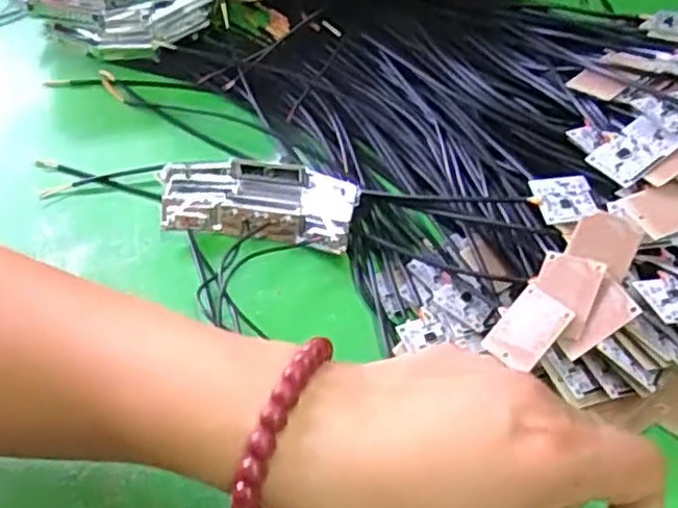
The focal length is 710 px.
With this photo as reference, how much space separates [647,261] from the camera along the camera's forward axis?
288 millimetres

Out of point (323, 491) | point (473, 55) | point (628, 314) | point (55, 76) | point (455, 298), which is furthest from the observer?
point (55, 76)

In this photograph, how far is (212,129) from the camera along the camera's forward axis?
399mm

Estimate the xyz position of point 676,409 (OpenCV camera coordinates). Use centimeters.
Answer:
(13.4, 6.2, 28.2)

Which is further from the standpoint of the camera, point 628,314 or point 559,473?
point 628,314

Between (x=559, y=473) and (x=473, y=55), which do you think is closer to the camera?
(x=559, y=473)

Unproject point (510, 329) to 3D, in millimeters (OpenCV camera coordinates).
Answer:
(69, 30, 287)

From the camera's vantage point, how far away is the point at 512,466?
0.649 ft

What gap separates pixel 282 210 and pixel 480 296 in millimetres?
106

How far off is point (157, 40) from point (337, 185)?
0.575 ft

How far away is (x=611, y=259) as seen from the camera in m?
0.28

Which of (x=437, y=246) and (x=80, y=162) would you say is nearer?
(x=437, y=246)

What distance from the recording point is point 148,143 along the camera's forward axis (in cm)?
40.3

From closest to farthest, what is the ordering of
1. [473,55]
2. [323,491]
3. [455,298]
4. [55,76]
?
[323,491]
[455,298]
[473,55]
[55,76]

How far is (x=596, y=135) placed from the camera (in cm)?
31.9

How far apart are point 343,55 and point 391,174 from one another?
8.5 centimetres

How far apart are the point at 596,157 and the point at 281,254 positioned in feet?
0.49

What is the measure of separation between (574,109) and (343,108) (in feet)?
0.40

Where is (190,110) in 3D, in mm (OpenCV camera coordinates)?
(-86, -83, 411)

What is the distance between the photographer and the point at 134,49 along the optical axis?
1.439 ft

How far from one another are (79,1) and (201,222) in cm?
17.8

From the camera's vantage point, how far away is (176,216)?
35.6 centimetres

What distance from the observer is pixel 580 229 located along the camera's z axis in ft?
0.95
